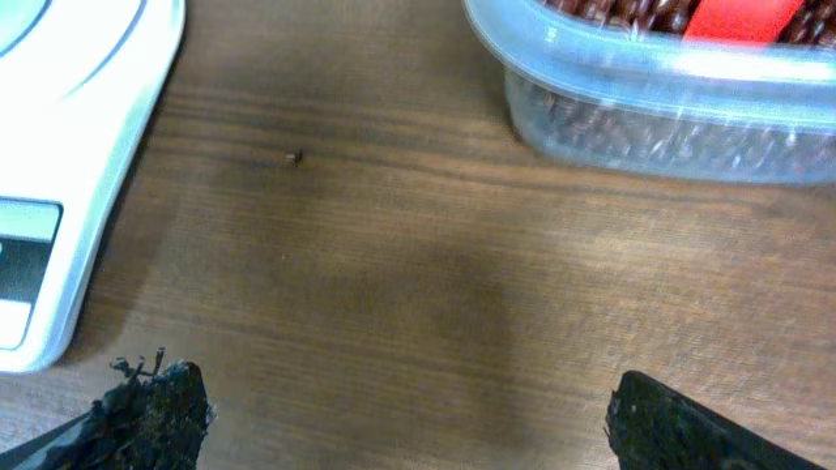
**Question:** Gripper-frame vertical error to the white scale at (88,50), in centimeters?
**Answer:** For the arm to point straight at the white scale at (88,50), its up/down shift in the gripper's own frame is 6.8cm up.

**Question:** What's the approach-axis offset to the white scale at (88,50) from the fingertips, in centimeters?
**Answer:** The remaining forward travel before the fingers are even with the white scale is 11.4cm.

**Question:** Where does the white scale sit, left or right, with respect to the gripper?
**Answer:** Horizontally, the white scale is offset from the gripper to the left.

